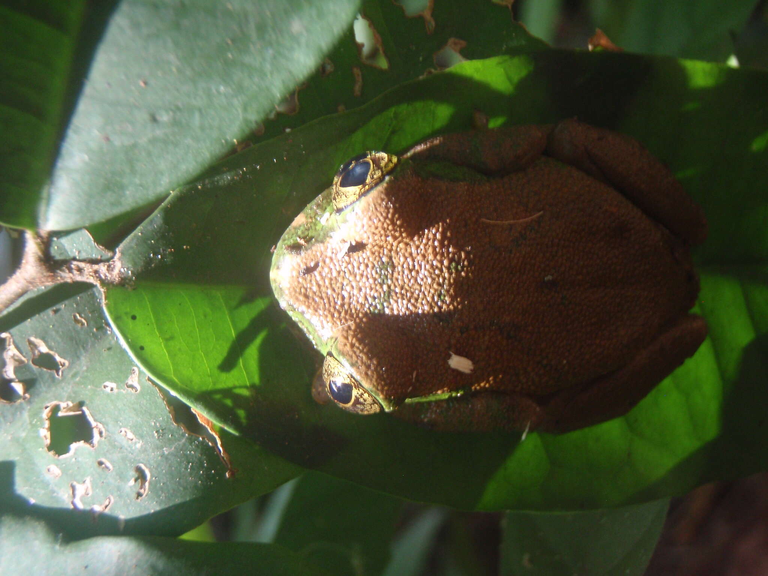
Planning a pinch grasp on the frog near (497, 278): how wide is it? 4.0 cm or so.
